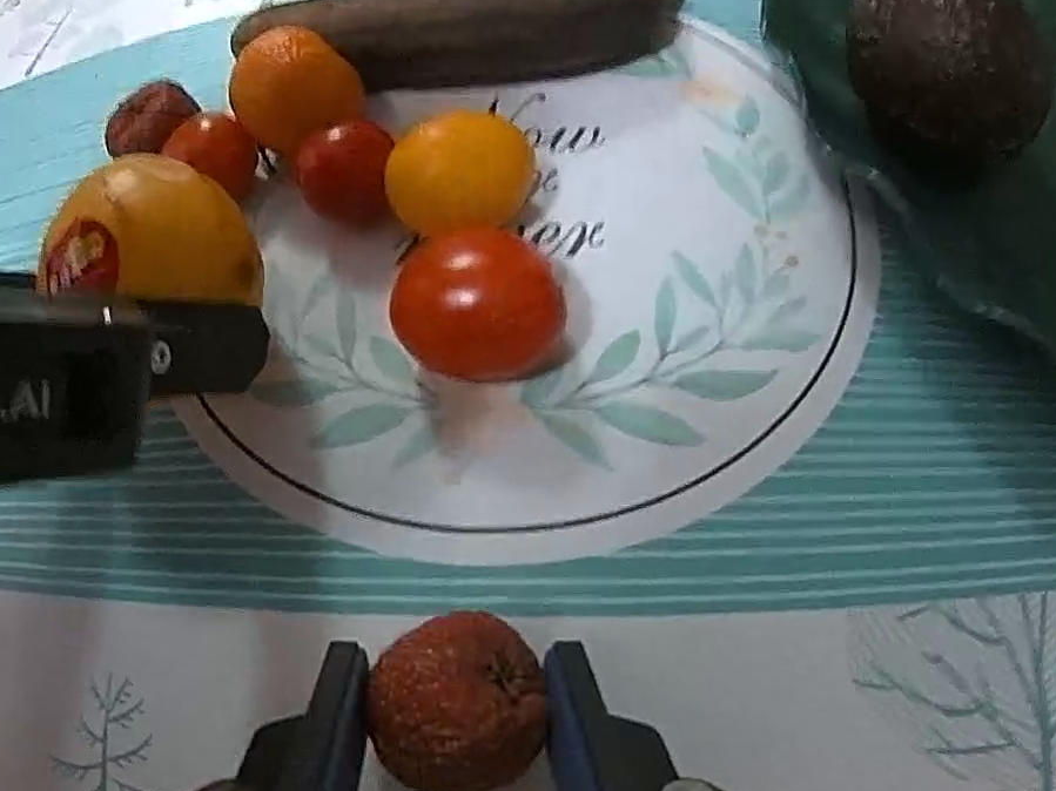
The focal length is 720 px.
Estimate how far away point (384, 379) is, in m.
0.163
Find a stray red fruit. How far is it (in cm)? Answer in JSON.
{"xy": [453, 697], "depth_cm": 10.2}
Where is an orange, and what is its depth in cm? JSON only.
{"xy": [290, 83], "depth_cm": 16.4}
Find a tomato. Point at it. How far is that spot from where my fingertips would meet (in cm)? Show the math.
Where the fingertips would meet: at (460, 673), depth ≈ 12.9 cm
Tomato: at (481, 305), depth ≈ 14.0 cm
Forward = object depth - fingertip depth = 14.0 - 12.9 = 1.1 cm
Right of the fingertips ≈ 0.4 cm
Down from the fingertips ≈ -7.0 cm
Total distance = √(forward² + right² + down²) = √(1.1² + 0.4² + (-7.0)²) = 7.1 cm
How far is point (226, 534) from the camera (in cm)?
15.6
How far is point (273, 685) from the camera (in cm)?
14.2
